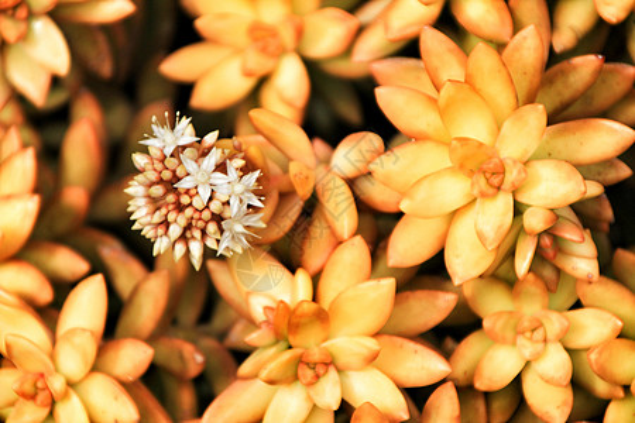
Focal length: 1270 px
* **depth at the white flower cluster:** 33 cm
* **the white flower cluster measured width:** 4 cm
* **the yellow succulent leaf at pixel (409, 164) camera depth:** 34 cm
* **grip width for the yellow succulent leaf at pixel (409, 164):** 1 cm
